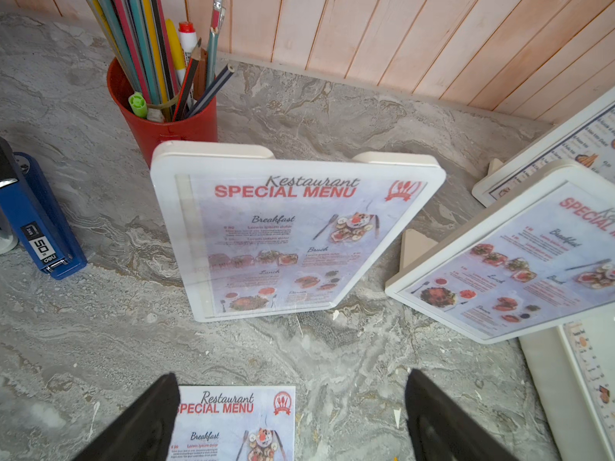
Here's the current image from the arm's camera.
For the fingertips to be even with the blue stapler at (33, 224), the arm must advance 6.3 in.
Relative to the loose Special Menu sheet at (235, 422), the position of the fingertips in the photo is higher.
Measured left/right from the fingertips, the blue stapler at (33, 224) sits 9.6 in left.
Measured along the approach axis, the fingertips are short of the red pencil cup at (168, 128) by 7.3 in.
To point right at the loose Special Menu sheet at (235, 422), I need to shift 2.3 in left and 7.7 in down.
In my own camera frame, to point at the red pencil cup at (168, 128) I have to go up.
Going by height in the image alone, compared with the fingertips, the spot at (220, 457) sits lower.
